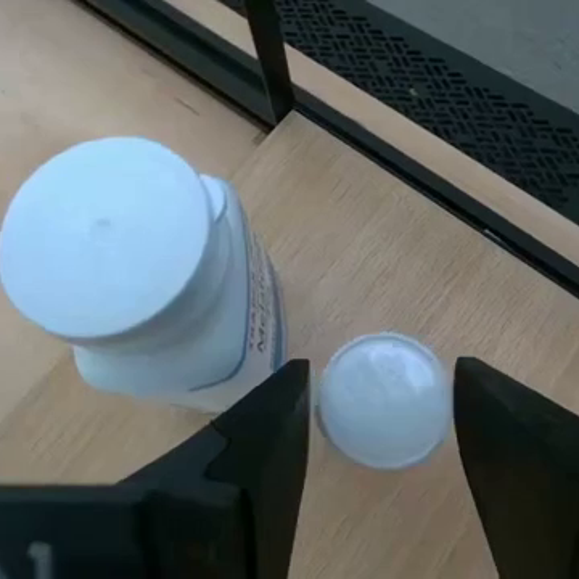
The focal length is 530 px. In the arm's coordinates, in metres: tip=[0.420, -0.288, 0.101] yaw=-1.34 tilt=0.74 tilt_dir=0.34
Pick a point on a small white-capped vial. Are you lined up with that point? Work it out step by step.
Small white-capped vial: pixel (383, 399)
Spot straight below the gripper: (386, 380)
Gap right in the image ≈ 0.000 m
Gap up in the image ≈ -0.006 m
Image right, in the arm's axes = (cos(yaw), sin(yaw)) = (cos(-1.34), sin(-1.34)) = (0.229, -0.973)
Image up, in the arm's axes = (-sin(yaw), cos(yaw)) = (0.973, 0.229)
Move = gap right * image right + gap up * image up = 0.000 * (0.229, -0.973) + (-0.006) * (0.973, 0.229) = (-0.006, -0.001) m
Goal = tip + move = (0.420, -0.288) + (-0.006, -0.001) = (0.414, -0.289) m
Length of the move = sqrt((-0.006)^2 + (-0.001)^2) = 0.006 m
Lined up (within 0.02 m)? 0.006 < 0.02, so yes
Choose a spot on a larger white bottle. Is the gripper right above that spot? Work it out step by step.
Larger white bottle: pixel (143, 264)
Spot straight below the gripper: (386, 380)
Gap right in the image ≈ -0.041 m
Gap up in the image ≈ 0.014 m
Image right, in the arm's axes = (cos(yaw), sin(yaw)) = (cos(-1.34), sin(-1.34)) = (0.229, -0.973)
Image up, in the arm's axes = (-sin(yaw), cos(yaw)) = (0.973, 0.229)
Move = gap right * image right + gap up * image up = -0.041 * (0.229, -0.973) + 0.014 * (0.973, 0.229) = (0.004, 0.043) m
Goal = tip + move = (0.420, -0.288) + (0.004, 0.043) = (0.424, -0.245) m
Length of the move = sqrt(0.004^2 + 0.043^2) = 0.043 m
Lined up (within 0.02 m)? 0.043 >= 0.02, so no
